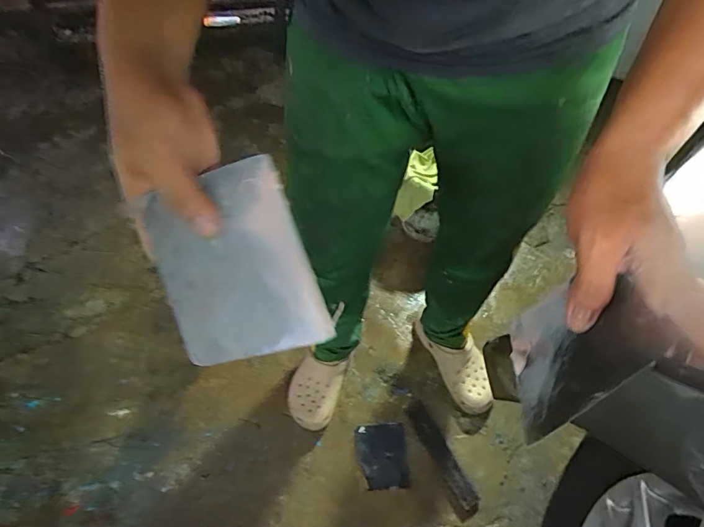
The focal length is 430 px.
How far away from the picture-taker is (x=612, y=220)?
0.872ft

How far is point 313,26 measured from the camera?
1.548ft

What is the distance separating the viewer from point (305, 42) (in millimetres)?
494

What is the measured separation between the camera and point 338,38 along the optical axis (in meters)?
0.45

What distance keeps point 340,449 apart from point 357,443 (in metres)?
0.04

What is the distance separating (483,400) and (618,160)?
0.85 meters

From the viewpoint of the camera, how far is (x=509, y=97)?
47.2 cm

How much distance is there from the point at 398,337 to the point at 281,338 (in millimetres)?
894

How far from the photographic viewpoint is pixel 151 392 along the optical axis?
110.5 cm

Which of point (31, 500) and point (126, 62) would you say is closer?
point (126, 62)

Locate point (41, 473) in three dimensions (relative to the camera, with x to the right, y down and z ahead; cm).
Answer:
(-73.3, 49.6, 102.1)

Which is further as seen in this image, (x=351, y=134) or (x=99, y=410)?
(x=99, y=410)

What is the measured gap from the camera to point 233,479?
3.298ft

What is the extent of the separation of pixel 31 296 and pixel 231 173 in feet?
4.91

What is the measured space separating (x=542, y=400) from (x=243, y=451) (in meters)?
0.93

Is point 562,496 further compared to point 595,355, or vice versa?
point 562,496

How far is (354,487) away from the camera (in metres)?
0.97

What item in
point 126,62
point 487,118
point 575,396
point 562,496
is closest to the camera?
point 575,396

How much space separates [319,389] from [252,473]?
0.813ft

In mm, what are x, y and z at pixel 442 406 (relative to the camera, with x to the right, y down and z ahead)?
(221, 349, 1056)

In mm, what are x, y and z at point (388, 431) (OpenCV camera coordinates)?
(87, 403, 1034)

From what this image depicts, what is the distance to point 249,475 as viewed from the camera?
101.0 cm

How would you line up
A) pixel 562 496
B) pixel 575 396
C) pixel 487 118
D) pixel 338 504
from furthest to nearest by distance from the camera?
pixel 338 504 → pixel 562 496 → pixel 487 118 → pixel 575 396
